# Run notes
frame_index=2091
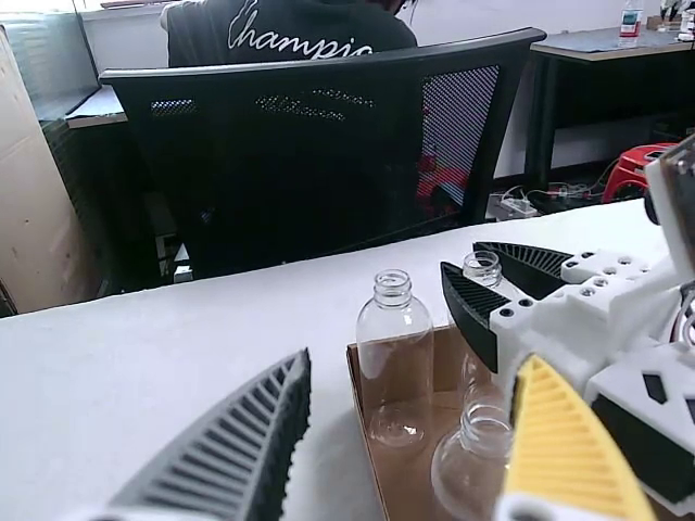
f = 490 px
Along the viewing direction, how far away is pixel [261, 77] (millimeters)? Roughly 593 mm
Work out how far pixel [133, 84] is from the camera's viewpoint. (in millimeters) Roughly 594 mm
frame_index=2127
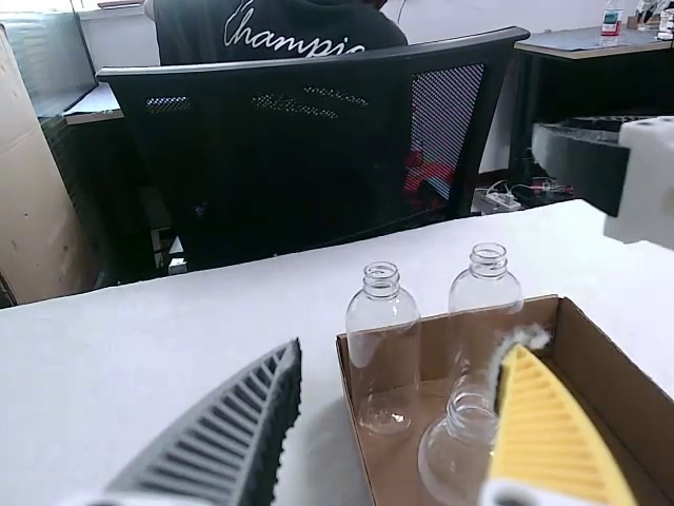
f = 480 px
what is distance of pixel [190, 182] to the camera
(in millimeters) Roughly 666 mm
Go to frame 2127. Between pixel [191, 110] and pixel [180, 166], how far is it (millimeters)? Roughly 81 mm
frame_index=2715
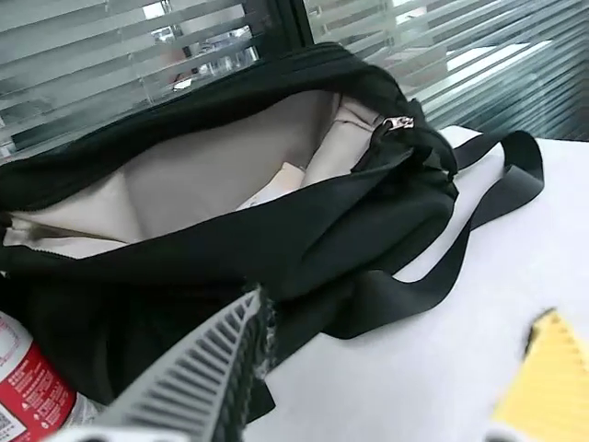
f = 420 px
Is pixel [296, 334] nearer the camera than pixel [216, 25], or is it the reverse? Pixel [296, 334]
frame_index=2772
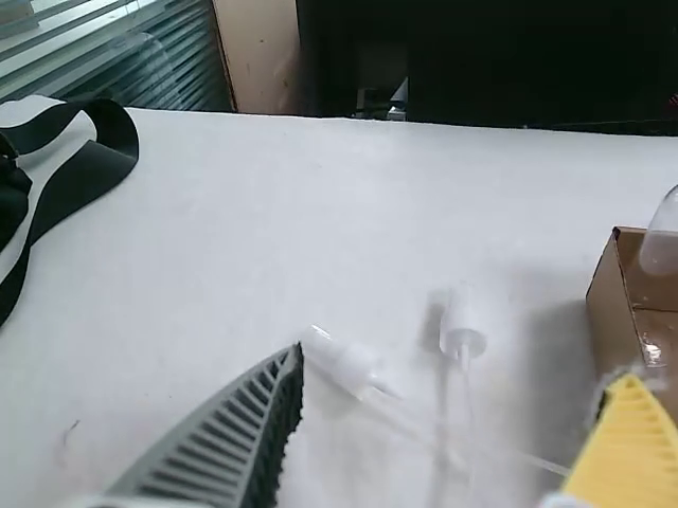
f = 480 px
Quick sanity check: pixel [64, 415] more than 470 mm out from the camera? No
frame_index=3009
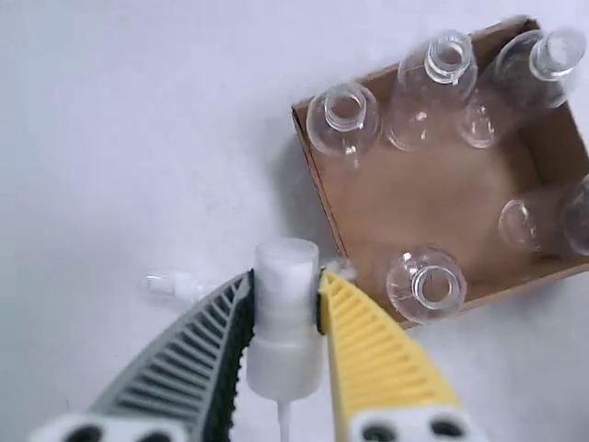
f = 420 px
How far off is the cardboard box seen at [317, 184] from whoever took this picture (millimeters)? Roughly 264 mm
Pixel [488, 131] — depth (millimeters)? Roughly 279 mm
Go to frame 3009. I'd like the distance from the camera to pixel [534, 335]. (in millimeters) Roughly 295 mm
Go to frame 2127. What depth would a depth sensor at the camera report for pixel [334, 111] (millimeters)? Roughly 637 mm
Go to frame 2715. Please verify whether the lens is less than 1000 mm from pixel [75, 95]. Yes
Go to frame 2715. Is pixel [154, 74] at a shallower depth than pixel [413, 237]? No
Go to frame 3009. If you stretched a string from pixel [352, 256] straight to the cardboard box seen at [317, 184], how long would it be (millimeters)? Roughly 68 mm
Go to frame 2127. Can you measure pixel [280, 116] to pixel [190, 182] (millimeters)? Roughly 158 mm
